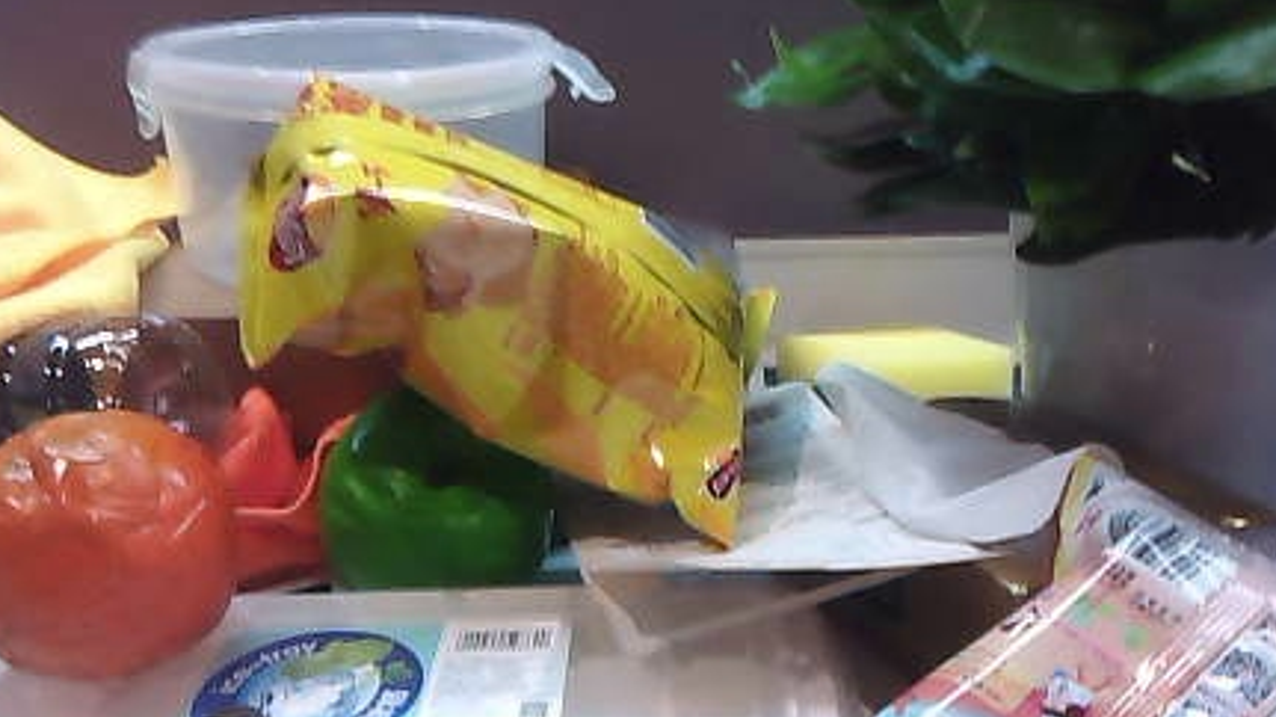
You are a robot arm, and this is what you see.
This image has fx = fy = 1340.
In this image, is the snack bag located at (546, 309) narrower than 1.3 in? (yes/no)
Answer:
No.
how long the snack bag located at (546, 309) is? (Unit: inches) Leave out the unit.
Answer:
6.1
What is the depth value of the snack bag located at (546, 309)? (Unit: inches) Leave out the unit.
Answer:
15.5
